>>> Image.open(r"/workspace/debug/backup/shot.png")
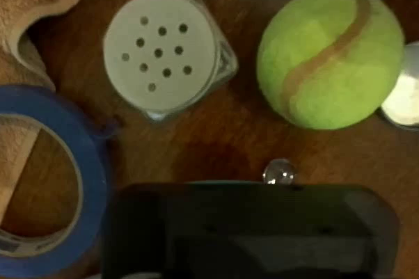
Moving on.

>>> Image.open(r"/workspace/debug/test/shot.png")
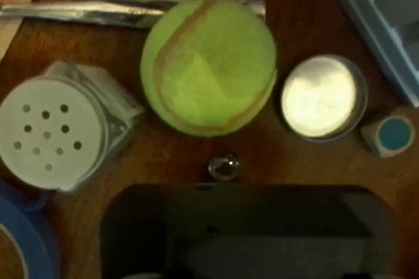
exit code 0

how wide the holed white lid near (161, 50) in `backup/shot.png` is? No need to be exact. 4 cm, roughly.
